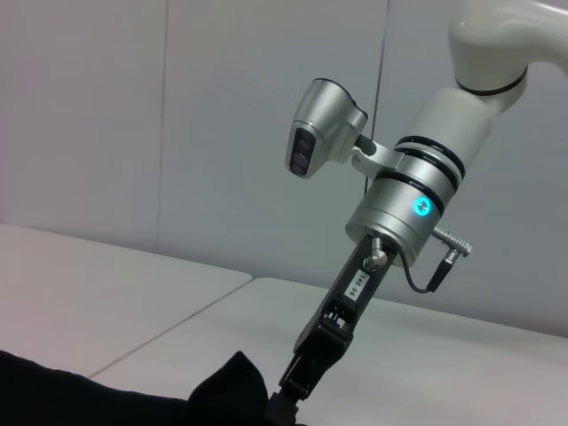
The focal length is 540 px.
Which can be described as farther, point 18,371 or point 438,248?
point 438,248

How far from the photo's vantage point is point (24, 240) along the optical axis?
40.11 inches

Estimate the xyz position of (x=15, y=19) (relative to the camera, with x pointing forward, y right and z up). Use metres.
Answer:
(1.035, -0.498, 0.375)

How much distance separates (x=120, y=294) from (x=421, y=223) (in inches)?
19.59

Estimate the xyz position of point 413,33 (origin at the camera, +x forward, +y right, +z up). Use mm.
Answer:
(821, 203, 276)

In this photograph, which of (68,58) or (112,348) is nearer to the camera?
(112,348)

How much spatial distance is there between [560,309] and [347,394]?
0.43m

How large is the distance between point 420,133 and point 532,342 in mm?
436

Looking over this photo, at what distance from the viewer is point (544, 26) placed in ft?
1.40

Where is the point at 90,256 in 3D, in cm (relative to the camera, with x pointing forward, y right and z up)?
(95.7, -33.0, -7.2)

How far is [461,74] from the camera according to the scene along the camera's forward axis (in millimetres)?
481

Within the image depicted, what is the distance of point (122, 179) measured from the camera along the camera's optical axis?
3.375ft

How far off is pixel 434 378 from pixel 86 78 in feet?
2.61

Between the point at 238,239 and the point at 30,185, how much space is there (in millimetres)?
453

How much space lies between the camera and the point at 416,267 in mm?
876

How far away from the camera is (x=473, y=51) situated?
1.478ft

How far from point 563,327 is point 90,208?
0.85 metres

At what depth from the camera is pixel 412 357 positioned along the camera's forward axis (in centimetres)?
67.0

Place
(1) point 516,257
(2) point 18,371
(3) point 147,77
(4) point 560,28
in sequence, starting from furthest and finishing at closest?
(3) point 147,77
(1) point 516,257
(2) point 18,371
(4) point 560,28

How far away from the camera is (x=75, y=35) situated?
1.00 m

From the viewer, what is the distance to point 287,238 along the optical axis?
0.94 metres

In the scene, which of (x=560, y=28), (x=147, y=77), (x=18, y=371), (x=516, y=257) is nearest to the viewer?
(x=560, y=28)
